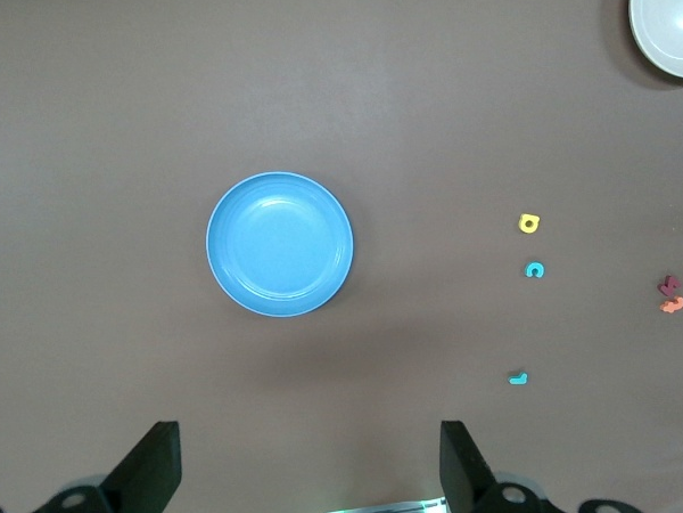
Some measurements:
Give the depth of the spot at pixel (x=354, y=153) relative to the camera. [cm]
59.8

What's the 3D distance the spot at pixel (x=118, y=250) to the spot at pixel (x=354, y=153) (cm)?
35.6

How far from the camera would you say the spot at pixel (x=231, y=365) is (cm)?
64.7

Tell me the distance from the camera to the spot at pixel (x=438, y=184). [cm]
60.6

What's the 3D distance the spot at pixel (x=463, y=324) to the spot at pixel (x=231, y=365) (cm)?
34.6

Estimate the distance between the camera and the spot at pixel (x=118, y=250). [cm]
61.6

